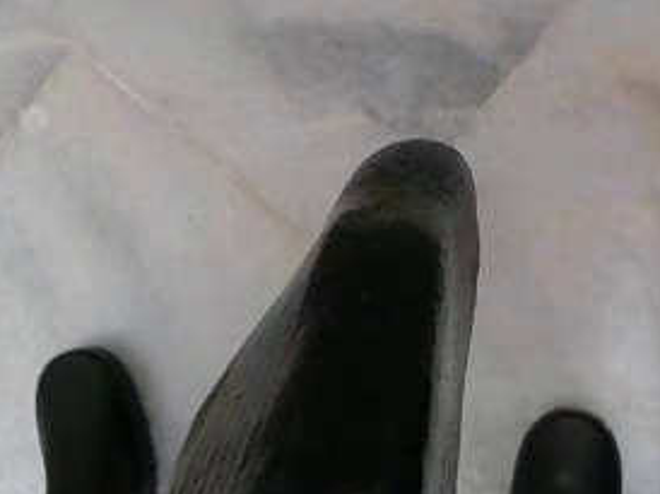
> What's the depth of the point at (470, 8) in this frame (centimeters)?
68.2
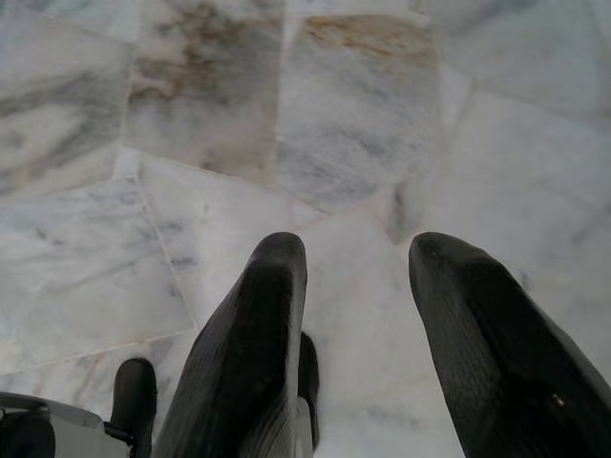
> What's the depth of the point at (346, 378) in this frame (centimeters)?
64.7
